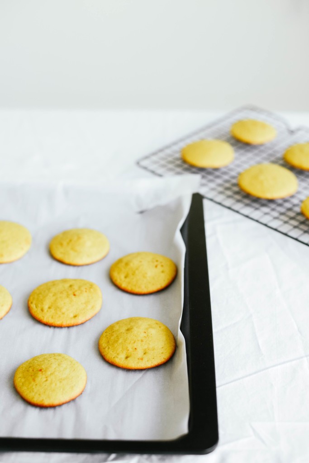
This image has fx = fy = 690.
<question>checking depth order, the cookie on wire rack at pixel (268, 181) or the round cookie at pixel (136, 343) nearer the camera? Answer in JSON.</question>
<answer>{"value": "round cookie"}</answer>
